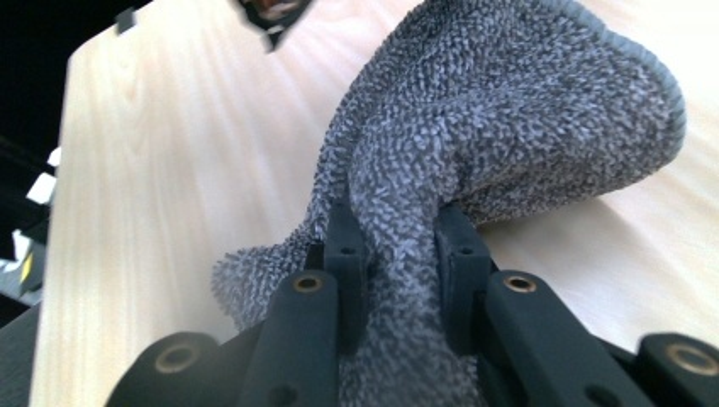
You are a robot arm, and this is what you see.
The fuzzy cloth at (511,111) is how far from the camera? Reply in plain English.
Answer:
The depth of the fuzzy cloth at (511,111) is 3.3 inches.
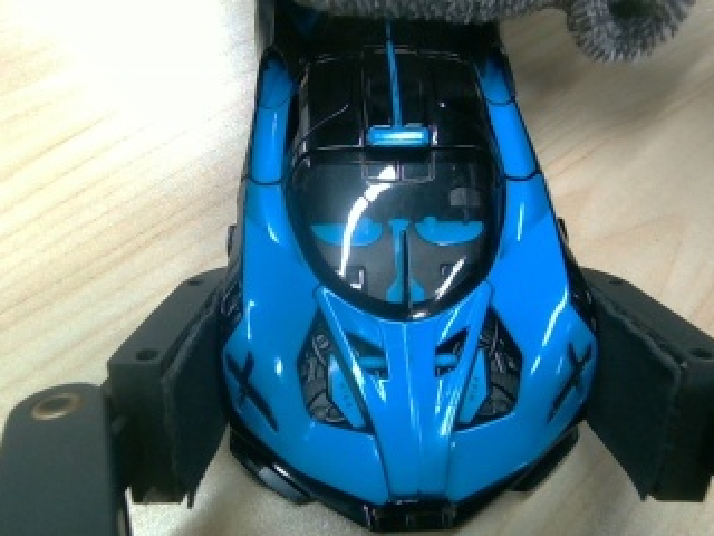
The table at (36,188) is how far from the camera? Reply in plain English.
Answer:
The depth of the table at (36,188) is 5.2 inches.
